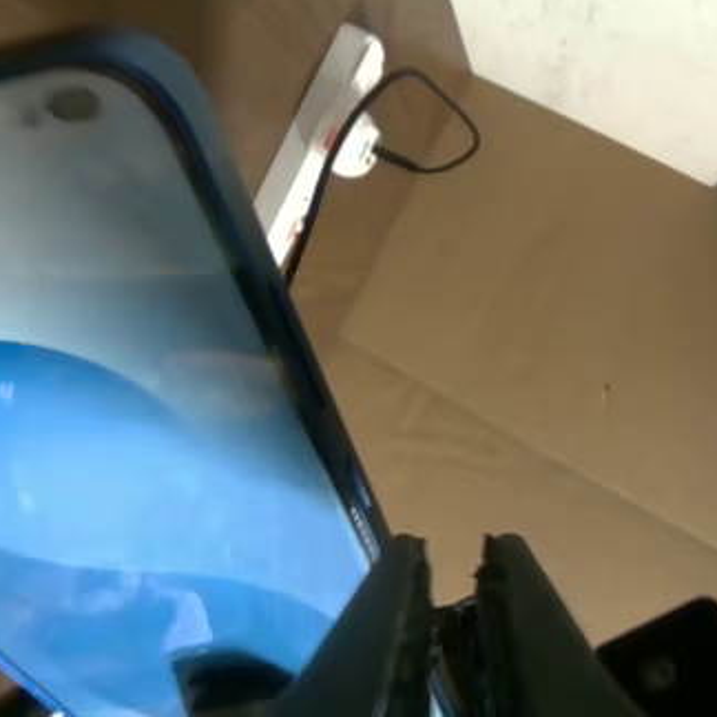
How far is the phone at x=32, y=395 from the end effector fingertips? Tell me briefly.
The Euclidean distance from the gripper fingertips to the phone at x=32, y=395 is 5.6 cm.
